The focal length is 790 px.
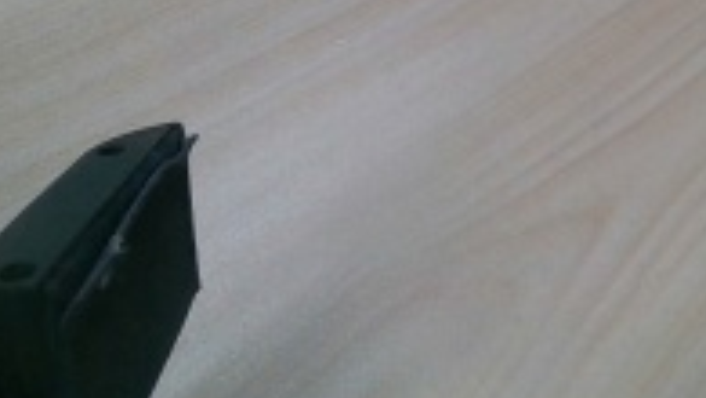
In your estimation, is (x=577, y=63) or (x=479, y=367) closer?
(x=479, y=367)

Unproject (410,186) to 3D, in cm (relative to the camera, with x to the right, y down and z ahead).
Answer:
(1.3, -0.3, 16.9)

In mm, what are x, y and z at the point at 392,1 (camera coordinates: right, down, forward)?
(10, -49, 191)

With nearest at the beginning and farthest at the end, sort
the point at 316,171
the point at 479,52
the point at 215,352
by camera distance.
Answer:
the point at 215,352 < the point at 316,171 < the point at 479,52

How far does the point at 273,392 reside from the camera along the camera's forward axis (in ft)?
0.477

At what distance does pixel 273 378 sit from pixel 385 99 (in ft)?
0.219

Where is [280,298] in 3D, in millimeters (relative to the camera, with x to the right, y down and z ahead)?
(-13, 19, 153)

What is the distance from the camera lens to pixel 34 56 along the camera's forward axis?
0.166 metres

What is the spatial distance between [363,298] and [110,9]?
3.37 inches

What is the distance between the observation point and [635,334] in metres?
0.163

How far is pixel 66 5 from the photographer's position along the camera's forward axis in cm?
17.3

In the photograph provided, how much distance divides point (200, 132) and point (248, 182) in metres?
0.015

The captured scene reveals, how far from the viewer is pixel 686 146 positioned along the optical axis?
188 millimetres

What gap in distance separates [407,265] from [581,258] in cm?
3.9

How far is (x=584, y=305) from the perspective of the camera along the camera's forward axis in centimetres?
16.4

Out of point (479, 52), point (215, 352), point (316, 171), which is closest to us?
point (215, 352)

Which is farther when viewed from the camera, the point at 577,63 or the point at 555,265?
the point at 577,63

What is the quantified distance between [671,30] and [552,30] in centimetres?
3.6

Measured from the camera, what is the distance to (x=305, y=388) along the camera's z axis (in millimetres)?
147

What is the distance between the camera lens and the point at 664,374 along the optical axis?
16.0cm

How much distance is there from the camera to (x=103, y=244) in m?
0.077

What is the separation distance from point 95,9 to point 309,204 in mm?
66
